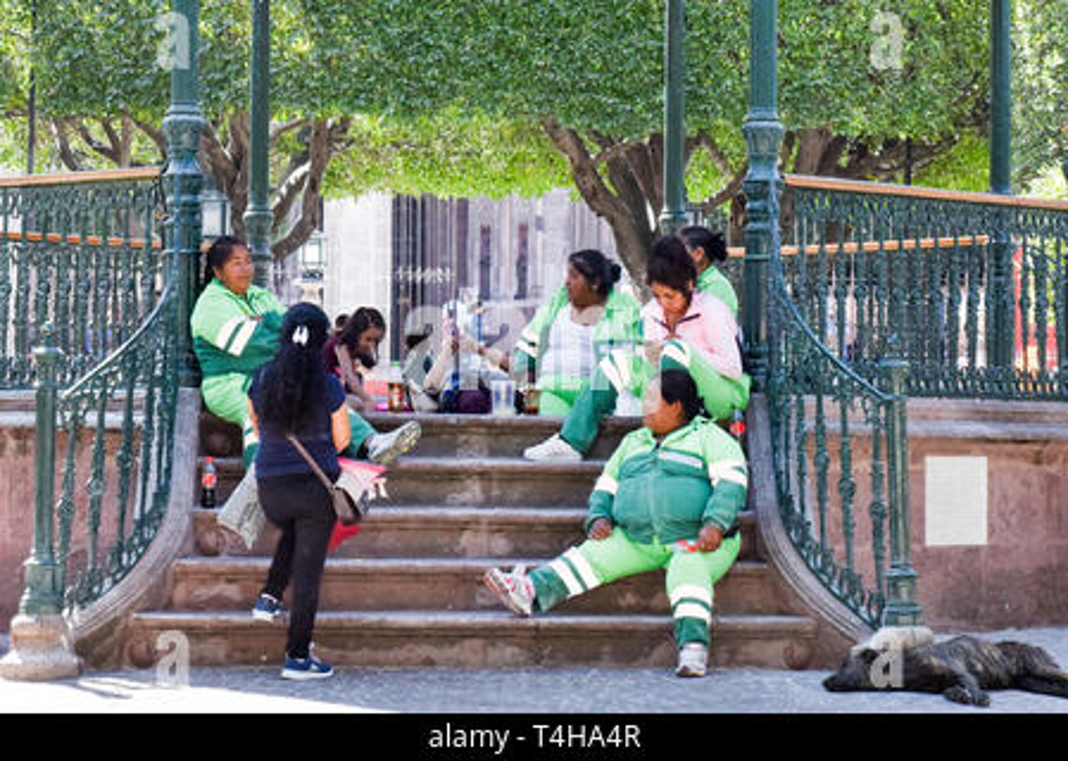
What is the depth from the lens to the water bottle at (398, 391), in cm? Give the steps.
Edge pixels: (393, 364), (398, 412)
Real size across the view ≈ 32.9 cm
Size in pixels = √((398 − 393)² + (412 − 364)²) = 48 px
Focal length ≈ 2770 px
Distance = focal length × real size / size in pixels = 2770 × 32.9 / 48 = 1898.6 cm
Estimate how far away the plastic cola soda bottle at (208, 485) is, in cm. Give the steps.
Edge pixels: (208, 456), (208, 508)
Real size across the view ≈ 26.6 cm
Size in pixels = 508 − 456 = 52 px
Distance = focal length × real size / size in pixels = 2770 × 26.6 / 52 = 1417.0 cm
